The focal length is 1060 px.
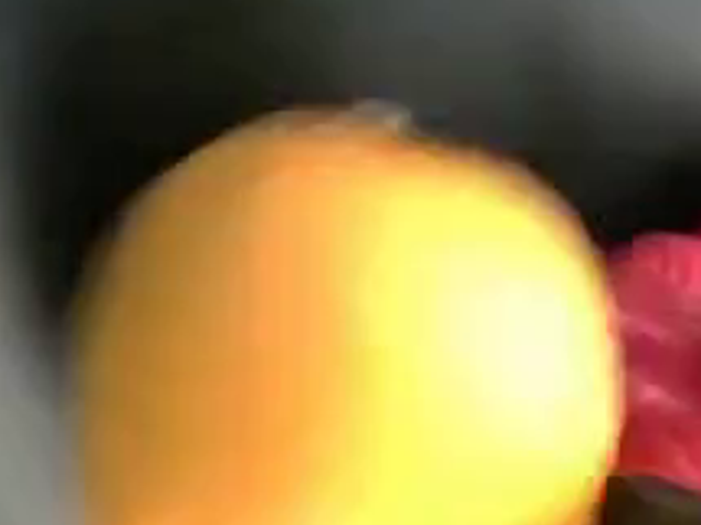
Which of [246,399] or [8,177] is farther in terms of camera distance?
[8,177]

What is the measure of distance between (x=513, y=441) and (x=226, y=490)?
0.088 feet

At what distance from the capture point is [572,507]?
0.107 m

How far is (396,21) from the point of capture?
14.1cm

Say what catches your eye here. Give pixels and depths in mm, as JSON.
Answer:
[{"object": "orange fruit", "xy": [350, 438], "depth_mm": 98}]

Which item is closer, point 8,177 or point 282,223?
point 282,223

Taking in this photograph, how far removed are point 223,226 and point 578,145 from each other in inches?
2.96

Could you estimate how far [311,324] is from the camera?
0.100 metres

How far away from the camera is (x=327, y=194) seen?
0.343 ft

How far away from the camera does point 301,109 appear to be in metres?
0.141

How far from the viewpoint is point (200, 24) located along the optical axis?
0.129m

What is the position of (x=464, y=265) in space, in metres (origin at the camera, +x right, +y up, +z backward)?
(0.010, 0.000, -0.103)

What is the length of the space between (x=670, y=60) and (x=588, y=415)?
73mm

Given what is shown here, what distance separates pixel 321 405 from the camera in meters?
0.098

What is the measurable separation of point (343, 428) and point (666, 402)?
2.60 inches

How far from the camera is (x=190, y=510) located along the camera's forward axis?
0.101m

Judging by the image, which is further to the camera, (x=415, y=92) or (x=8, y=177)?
(x=415, y=92)

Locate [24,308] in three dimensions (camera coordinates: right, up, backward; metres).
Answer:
(-0.044, -0.006, -0.137)
